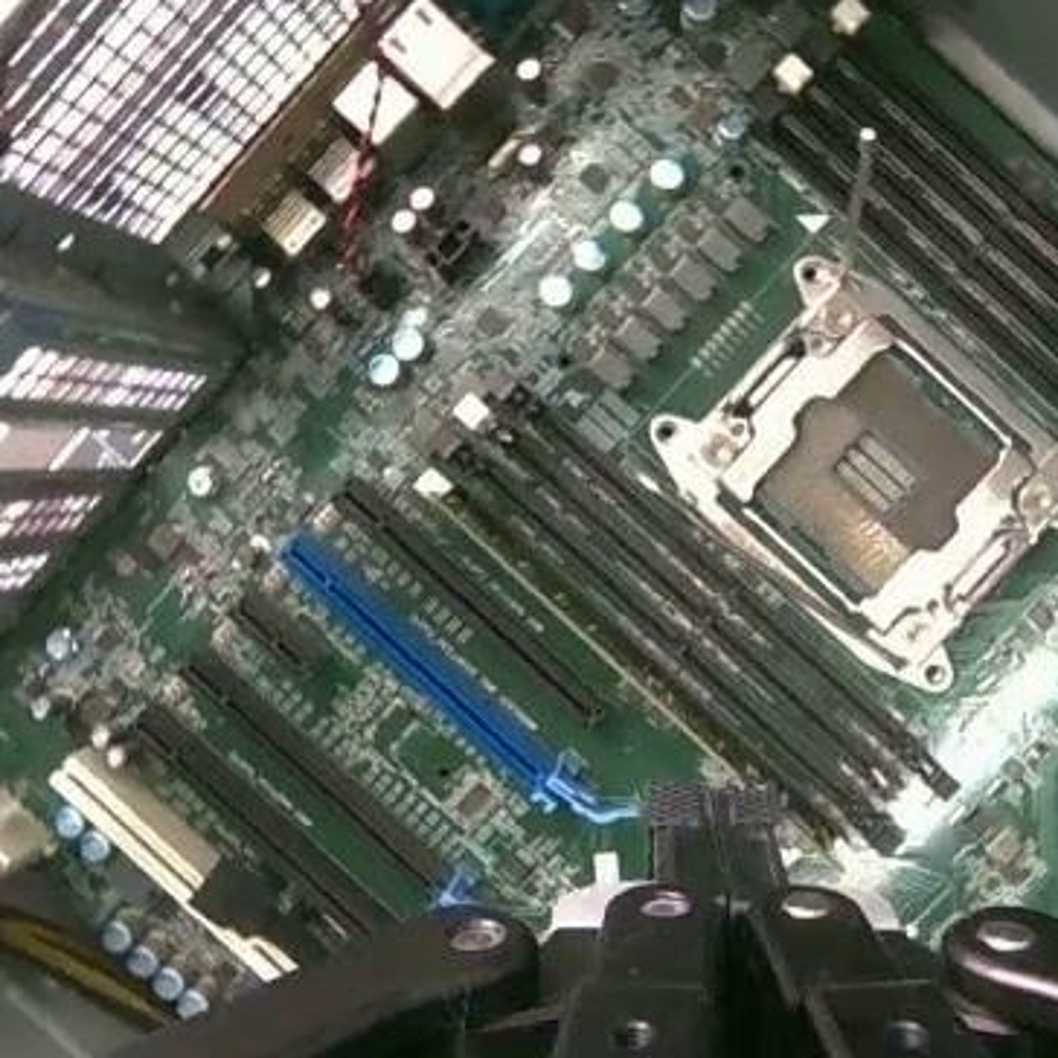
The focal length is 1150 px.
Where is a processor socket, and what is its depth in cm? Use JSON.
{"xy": [867, 466], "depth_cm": 29.7}
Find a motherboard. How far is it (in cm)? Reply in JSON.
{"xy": [725, 422], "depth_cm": 29.6}
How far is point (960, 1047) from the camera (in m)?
0.082
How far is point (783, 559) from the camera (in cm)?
29.7
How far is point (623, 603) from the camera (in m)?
0.298
